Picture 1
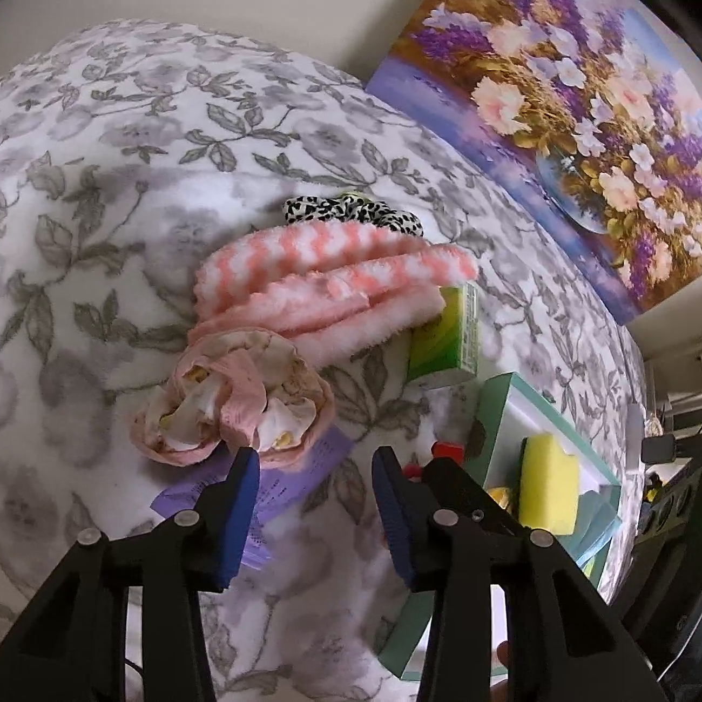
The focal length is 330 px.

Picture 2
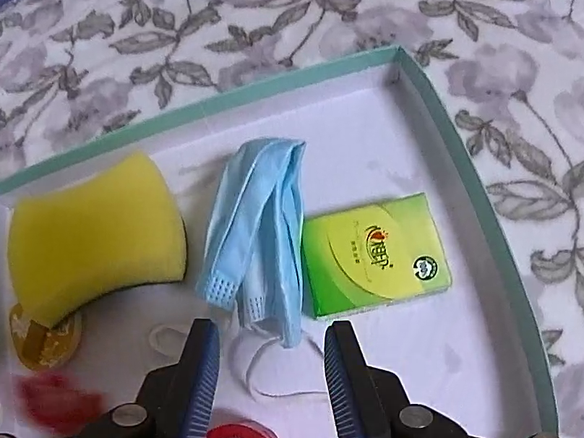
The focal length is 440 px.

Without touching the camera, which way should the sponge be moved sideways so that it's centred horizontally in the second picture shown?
right
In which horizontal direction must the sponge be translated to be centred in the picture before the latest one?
left
